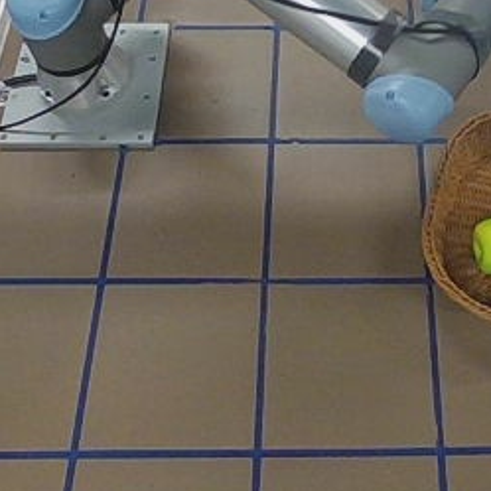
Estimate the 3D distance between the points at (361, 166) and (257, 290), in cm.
26.1
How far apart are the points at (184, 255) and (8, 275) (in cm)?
25.8
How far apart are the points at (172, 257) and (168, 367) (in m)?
0.167
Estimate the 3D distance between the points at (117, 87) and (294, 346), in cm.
51.9
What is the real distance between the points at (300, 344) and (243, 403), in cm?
11.1
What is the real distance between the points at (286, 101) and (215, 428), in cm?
53.6
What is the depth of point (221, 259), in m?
1.083
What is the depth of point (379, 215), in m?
1.116
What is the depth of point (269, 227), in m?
1.110
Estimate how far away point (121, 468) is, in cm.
93.9
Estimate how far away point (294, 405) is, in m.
0.979
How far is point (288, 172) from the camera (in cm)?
115.3
